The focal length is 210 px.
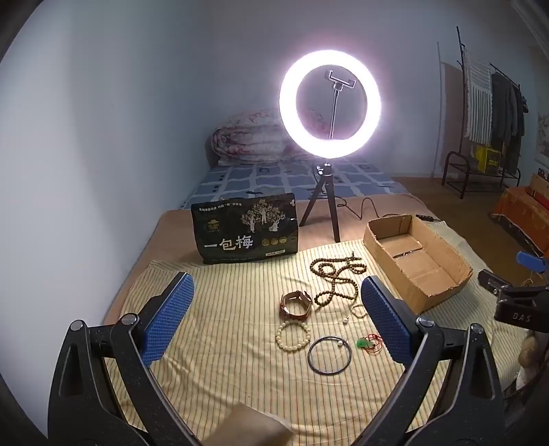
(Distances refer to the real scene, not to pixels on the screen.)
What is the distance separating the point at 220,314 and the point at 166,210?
51.1 centimetres

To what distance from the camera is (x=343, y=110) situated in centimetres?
156.1

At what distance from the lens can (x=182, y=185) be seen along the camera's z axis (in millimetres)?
857

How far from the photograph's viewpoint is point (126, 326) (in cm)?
6.1

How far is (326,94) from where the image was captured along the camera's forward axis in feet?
4.84

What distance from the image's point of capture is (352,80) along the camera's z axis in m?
0.39

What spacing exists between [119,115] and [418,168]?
2387 mm

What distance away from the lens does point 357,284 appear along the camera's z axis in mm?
398

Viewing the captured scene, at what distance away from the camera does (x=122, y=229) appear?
45.1 centimetres

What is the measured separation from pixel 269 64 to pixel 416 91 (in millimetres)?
1396

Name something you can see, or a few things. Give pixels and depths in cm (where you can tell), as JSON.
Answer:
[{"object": "striped cloth", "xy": [223, 343], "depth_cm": 30.4}, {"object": "long beads", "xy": [338, 278], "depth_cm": 41.1}, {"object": "thin ring", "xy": [329, 355]}]

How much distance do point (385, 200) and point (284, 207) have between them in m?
0.47

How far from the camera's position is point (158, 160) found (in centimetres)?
65.0

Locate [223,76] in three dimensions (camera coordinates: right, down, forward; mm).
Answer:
(-391, -1050, 1301)

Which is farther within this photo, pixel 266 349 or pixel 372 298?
pixel 266 349

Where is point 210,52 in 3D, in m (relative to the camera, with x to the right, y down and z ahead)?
(-0.473, -1.202, 1.151)

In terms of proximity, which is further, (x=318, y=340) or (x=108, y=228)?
(x=108, y=228)

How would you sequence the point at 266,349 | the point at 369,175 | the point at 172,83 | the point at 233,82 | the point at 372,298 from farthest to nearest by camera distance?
1. the point at 233,82
2. the point at 369,175
3. the point at 172,83
4. the point at 266,349
5. the point at 372,298
